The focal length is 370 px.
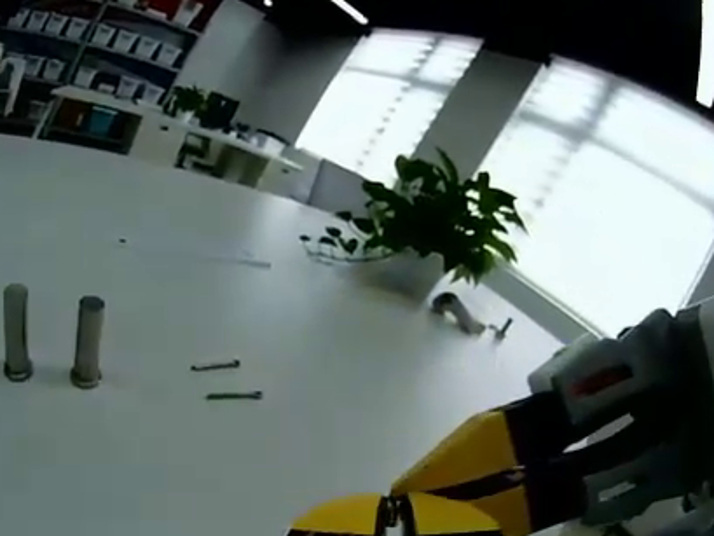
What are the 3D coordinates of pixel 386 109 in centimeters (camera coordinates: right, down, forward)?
(26.8, -162.7, 350.9)

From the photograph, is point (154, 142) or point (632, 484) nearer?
point (632, 484)

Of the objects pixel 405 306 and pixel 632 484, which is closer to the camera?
pixel 632 484

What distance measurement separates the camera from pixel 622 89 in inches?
80.97

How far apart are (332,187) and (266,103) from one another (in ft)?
12.991

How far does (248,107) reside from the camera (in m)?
5.128

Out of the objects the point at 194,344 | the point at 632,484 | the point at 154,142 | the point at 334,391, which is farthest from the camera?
the point at 154,142

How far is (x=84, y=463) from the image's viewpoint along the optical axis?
0.507 ft

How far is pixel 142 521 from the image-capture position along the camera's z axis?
0.144 metres

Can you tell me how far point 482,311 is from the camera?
1.221 meters

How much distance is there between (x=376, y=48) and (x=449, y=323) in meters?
4.054

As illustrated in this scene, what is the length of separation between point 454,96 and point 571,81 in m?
1.020

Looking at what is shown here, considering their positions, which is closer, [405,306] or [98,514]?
[98,514]

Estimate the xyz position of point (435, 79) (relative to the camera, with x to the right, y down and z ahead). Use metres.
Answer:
(0.706, -1.862, 3.207)

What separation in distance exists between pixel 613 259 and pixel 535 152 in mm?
981

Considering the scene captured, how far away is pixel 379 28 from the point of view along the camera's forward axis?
374.4cm

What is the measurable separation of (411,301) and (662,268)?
2.023 m

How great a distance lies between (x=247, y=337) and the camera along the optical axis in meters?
0.381

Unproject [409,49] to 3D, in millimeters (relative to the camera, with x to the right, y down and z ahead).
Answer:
(501, -2407, 3497)

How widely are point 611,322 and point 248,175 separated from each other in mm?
3198

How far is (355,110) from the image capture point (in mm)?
3786

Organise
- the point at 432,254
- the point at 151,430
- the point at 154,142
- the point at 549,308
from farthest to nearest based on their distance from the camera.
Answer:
1. the point at 154,142
2. the point at 549,308
3. the point at 432,254
4. the point at 151,430

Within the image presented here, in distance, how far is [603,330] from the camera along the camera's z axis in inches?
77.67
